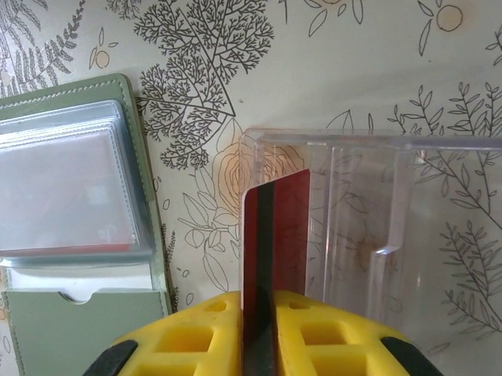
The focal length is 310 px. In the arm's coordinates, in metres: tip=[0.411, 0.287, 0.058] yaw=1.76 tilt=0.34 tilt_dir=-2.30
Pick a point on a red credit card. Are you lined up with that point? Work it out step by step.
Red credit card: at (276, 235)
Going straight down, the gripper lands at: (257, 304)
Gap right in the image ≈ 0.006 m
Gap up in the image ≈ 0.021 m
Image right, in the arm's axes = (cos(yaw), sin(yaw)) = (cos(1.76), sin(1.76)) = (-0.188, 0.982)
Image up, in the arm's axes = (-sin(yaw), cos(yaw)) = (-0.982, -0.188)
Move = gap right × image right + gap up × image up = 0.006 × (-0.188, 0.982) + 0.021 × (-0.982, -0.188) = (-0.022, 0.002) m
Target = tip + move = (0.411, 0.287) + (-0.022, 0.002) = (0.389, 0.289) m
Length of the move = √((-0.022)² + 0.002²) = 0.022 m
Lined up (within 0.02 m)? 0.022 ≥ 0.02, so no
